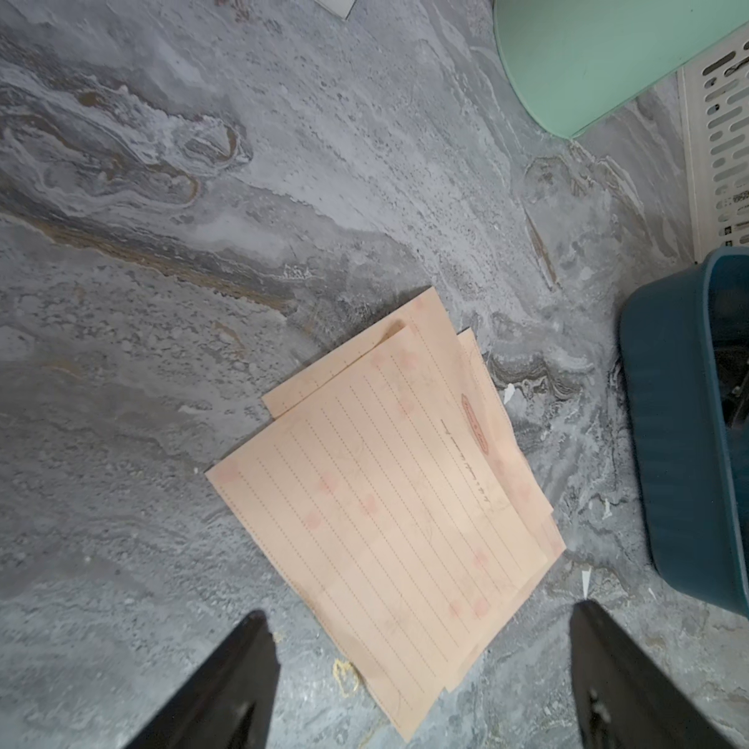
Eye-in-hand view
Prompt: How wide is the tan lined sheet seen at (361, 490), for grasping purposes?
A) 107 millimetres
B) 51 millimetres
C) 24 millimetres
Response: A)

